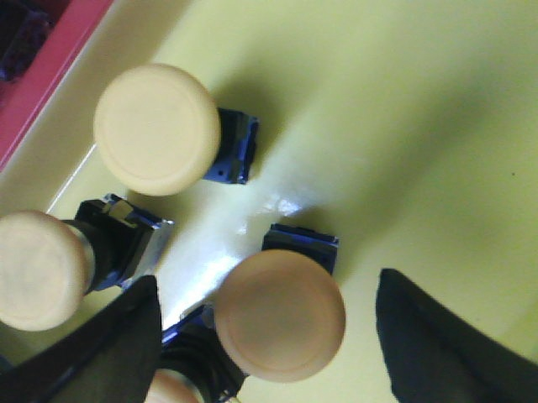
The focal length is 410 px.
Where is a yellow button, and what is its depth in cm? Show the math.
Position in the image: (155, 123)
Edge pixels: (122, 74), (192, 183)
Size in the image = √((192 - 122)² + (183 - 74)²) = 130 px
True size ≈ 3.9 cm
Depth = focal length × true size / size in the image = 410 × 3.9 / 130 = 12.3 cm
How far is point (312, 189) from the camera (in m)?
0.195
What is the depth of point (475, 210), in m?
0.184
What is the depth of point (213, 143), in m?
0.126
